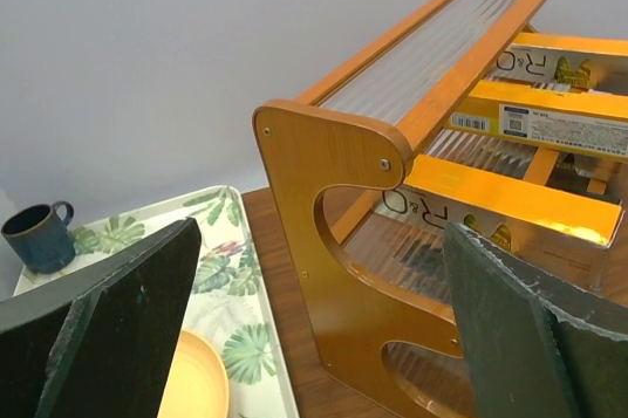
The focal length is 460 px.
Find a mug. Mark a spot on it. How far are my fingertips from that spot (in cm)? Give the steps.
Where the fingertips would meet: pixel (319, 233), depth: about 14.8 cm
Mug: pixel (36, 233), depth: about 58.4 cm
Ahead = object depth - fingertip depth = 58.4 - 14.8 = 43.6 cm
Right of the fingertips: about -39.0 cm
Down from the fingertips: about 7.3 cm
Distance = sqrt(ahead^2 + right^2 + down^2) = sqrt(43.6^2 + (-39.0)^2 + 7.3^2) = 59.0 cm
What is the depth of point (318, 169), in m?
0.279
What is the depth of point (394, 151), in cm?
23.6
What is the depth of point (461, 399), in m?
0.413
